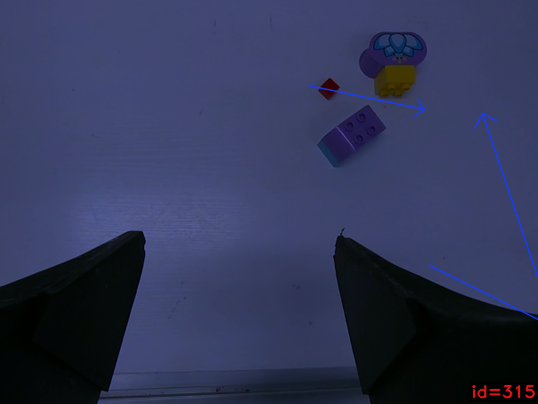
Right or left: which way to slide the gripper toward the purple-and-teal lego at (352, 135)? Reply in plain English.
right

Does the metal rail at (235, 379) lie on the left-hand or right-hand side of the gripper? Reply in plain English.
Hmm, left.

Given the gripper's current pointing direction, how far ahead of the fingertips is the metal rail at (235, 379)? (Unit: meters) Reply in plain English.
About 0.005 m.

